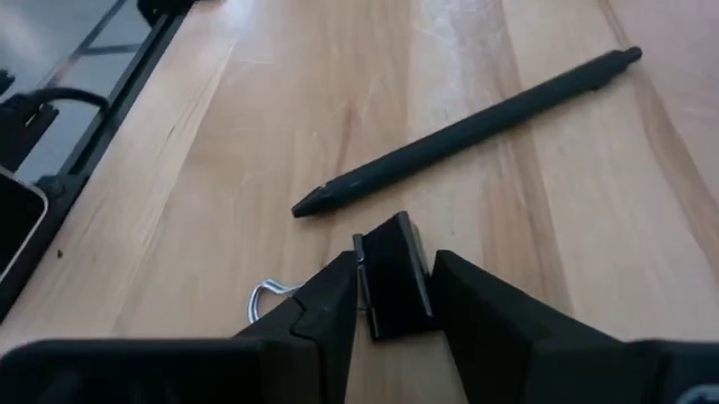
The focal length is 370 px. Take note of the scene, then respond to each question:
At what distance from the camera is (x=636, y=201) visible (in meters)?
0.097

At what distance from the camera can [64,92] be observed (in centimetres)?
14.2

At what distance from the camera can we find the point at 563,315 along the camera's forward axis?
6.6 centimetres

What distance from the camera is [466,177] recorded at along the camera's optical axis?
4.17 inches

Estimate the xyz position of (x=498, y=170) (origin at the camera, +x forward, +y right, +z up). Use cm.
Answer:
(10.6, 4.0, 1.0)

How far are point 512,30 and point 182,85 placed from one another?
12.5cm

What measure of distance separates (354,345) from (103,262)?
0.076 m

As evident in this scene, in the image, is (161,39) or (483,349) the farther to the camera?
(161,39)

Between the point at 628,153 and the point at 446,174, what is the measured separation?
0.173 feet

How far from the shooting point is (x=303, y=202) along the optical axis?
0.103m

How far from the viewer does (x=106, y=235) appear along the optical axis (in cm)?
10.8

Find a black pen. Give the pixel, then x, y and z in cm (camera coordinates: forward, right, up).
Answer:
[472,129], at (10.9, 3.3, 2.2)

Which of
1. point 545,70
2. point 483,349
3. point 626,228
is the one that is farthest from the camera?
point 545,70

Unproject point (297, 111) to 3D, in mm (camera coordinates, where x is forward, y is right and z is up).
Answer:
(125, -22, 32)

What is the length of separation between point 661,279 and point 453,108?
0.073 m

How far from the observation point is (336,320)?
0.224 feet

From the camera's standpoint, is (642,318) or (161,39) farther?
(161,39)

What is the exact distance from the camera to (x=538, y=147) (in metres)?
0.108

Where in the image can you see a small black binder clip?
[393,275]
